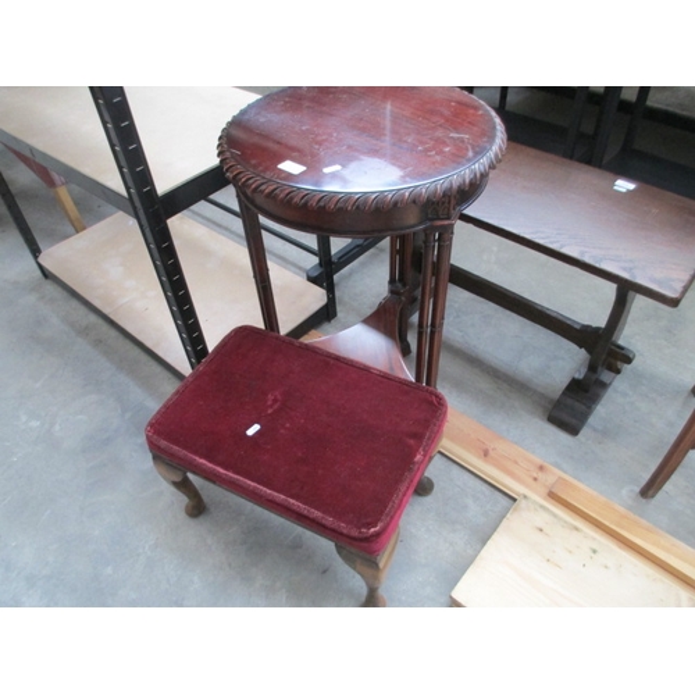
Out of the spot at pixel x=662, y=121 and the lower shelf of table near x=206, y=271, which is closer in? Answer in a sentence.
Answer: The lower shelf of table near x=206, y=271 is closest.
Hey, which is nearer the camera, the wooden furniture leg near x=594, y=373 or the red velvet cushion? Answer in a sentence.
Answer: It looks like the red velvet cushion is nearer.
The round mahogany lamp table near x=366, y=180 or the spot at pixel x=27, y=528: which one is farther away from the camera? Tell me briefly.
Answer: Looks like the spot at pixel x=27, y=528.
